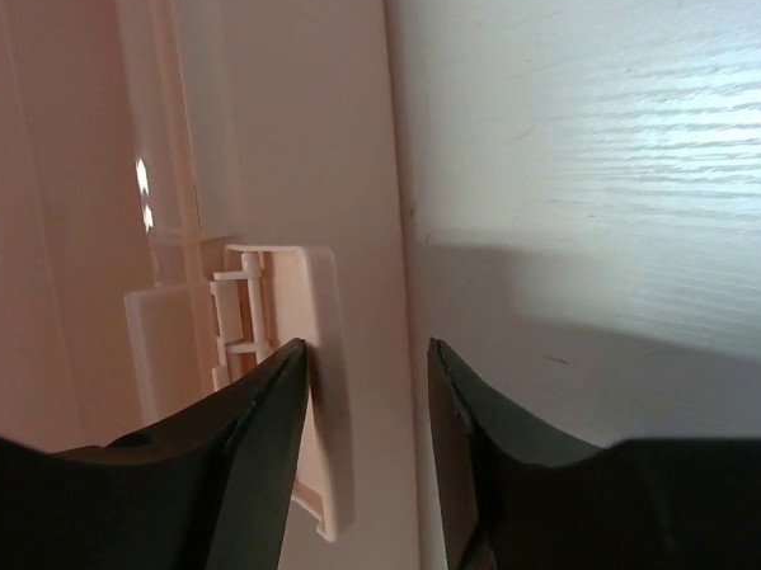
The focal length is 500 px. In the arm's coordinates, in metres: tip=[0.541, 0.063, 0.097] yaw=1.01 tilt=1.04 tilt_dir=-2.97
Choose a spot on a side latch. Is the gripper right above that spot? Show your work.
Side latch: pixel (282, 300)
Spot straight below the gripper: (369, 349)
Gap right in the image ≈ -0.025 m
Gap up in the image ≈ 0.012 m
Image right, in the arm's axes = (cos(yaw), sin(yaw)) = (cos(1.01), sin(1.01)) = (0.532, 0.847)
Image up, in the arm's axes = (-sin(yaw), cos(yaw)) = (-0.847, 0.532)
Move = gap right × image right + gap up × image up = -0.025 × (0.532, 0.847) + 0.012 × (-0.847, 0.532) = (-0.023, -0.015) m
Goal = tip + move = (0.541, 0.063) + (-0.023, -0.015) = (0.518, 0.048) m
Length of the move = √((-0.023)² + (-0.015)²) = 0.027 m
Lined up (within 0.02 m)? 0.027 ≥ 0.02, so no
